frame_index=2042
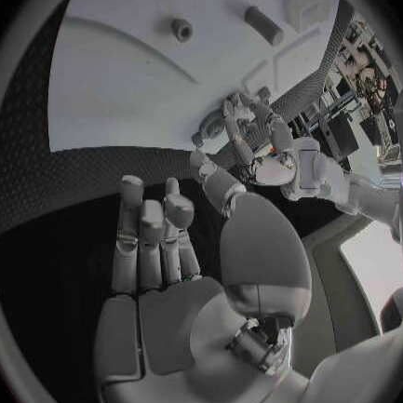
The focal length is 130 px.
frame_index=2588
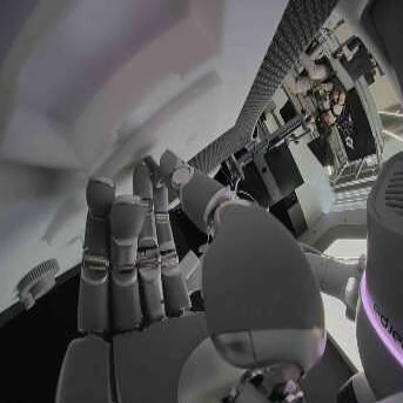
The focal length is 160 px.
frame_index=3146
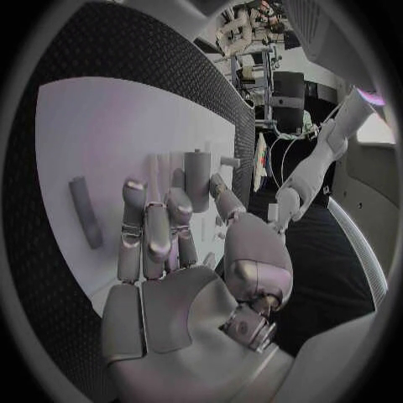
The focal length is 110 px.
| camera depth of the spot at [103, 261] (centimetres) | 8.9 |
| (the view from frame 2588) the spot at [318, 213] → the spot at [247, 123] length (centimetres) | 334.5 |
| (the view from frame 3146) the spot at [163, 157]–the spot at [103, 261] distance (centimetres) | 12.3 |
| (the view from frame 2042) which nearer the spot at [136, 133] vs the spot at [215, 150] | spot at [136, 133] |
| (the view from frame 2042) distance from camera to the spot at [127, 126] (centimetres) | 12.9 |
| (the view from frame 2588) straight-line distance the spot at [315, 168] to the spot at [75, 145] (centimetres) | 345.0 |
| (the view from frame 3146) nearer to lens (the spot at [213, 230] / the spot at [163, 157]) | spot at [163, 157] |
